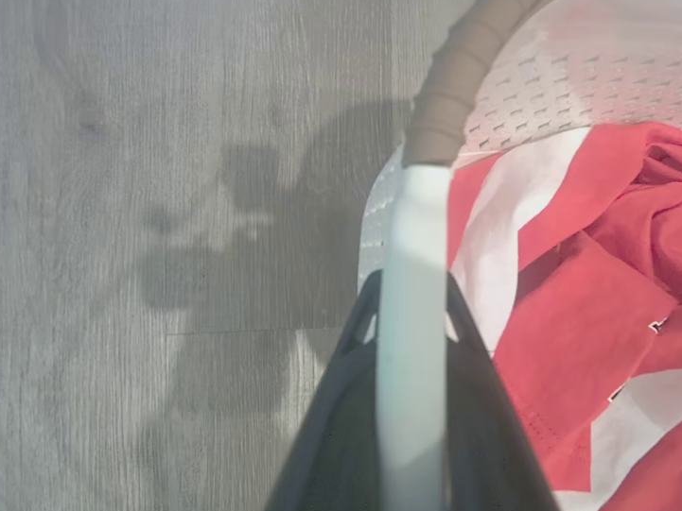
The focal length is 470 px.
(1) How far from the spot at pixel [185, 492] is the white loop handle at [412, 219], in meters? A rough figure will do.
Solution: About 0.39 m.
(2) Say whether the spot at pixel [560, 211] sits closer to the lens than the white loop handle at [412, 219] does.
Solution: Nope.
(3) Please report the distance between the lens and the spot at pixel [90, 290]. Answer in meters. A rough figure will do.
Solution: About 0.39 m.
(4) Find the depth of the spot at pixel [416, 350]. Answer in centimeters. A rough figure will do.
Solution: About 7 cm.
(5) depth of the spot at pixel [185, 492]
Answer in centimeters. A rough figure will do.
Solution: About 40 cm.
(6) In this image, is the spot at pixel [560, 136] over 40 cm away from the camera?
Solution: Nope.
